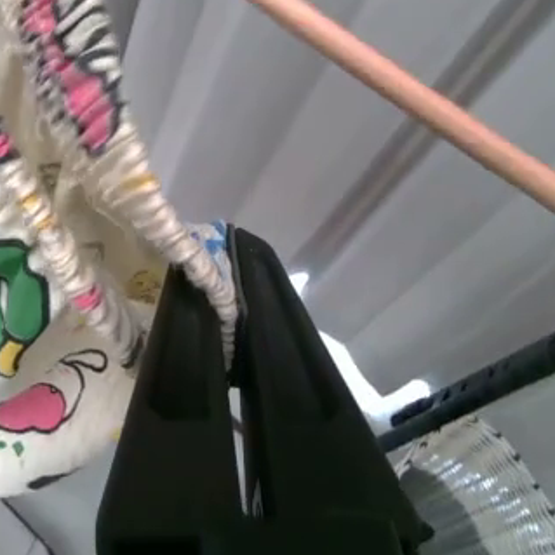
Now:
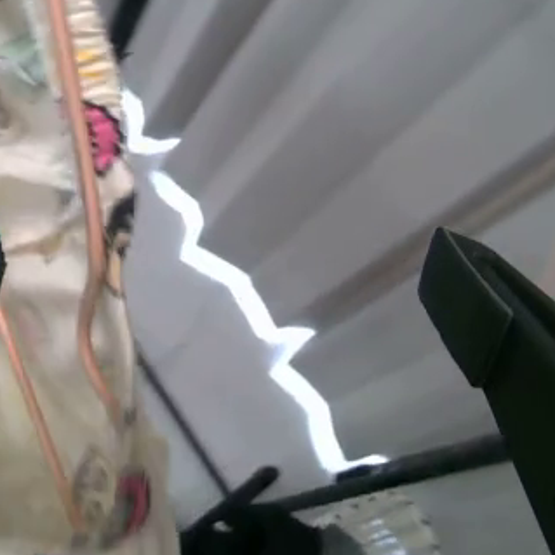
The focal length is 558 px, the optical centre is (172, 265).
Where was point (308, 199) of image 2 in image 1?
[274, 134]
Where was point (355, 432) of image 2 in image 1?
[390, 363]
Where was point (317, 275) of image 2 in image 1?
[306, 211]
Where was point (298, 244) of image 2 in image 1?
[277, 184]
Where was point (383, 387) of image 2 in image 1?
[407, 305]
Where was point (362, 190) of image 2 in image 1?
[329, 108]
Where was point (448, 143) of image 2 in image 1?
[407, 29]
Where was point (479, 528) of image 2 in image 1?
[545, 419]
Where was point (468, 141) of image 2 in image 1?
[430, 20]
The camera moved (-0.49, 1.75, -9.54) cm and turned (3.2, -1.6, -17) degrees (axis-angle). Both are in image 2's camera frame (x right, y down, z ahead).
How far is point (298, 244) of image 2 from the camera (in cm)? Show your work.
Same point in image 1: (277, 184)
Lens distortion: small
Without the rotation = (277, 184) rotated by (-3.2, 1.6, 17) degrees = (307, 251)
Parallax in x = 307 - 298 = 9 px, too small to triangulate
Depth by eye ≈ 121.8 cm
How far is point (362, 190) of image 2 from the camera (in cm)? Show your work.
Same point in image 1: (329, 108)
Lens distortion: small
Without the rotation = (329, 108) rotated by (-3.2, 1.6, 17) degrees = (378, 194)
Parallax in x = 378 - 362 = 16 px
Pixels from centre = 378 - 172 = 206 px
Depth = (focal length · move right - pixels from centre · move ahead) / parallax = (558 · (-0.49) - 206 · (-9.54)) / 16 = (-273.42 - (-1965.24)) / 16 = 1691.82 / 16 = 105.7 cm
